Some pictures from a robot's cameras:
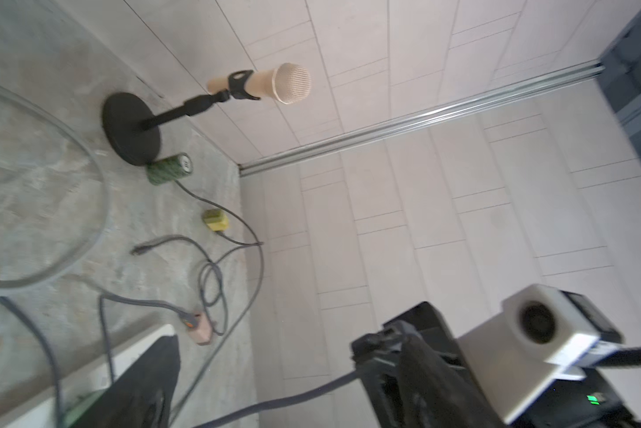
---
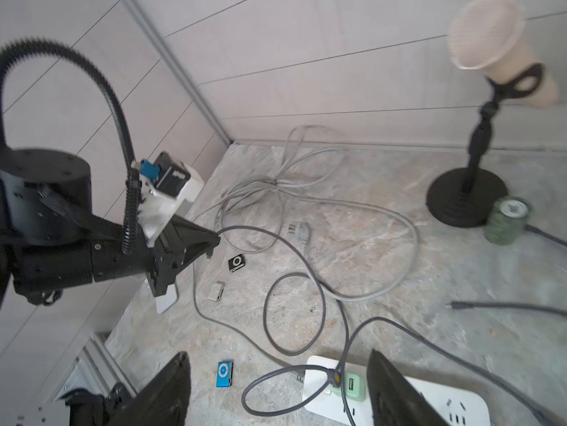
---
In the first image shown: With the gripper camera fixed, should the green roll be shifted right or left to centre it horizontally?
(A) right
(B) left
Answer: (A) right
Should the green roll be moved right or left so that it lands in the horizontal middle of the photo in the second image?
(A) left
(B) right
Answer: (A) left
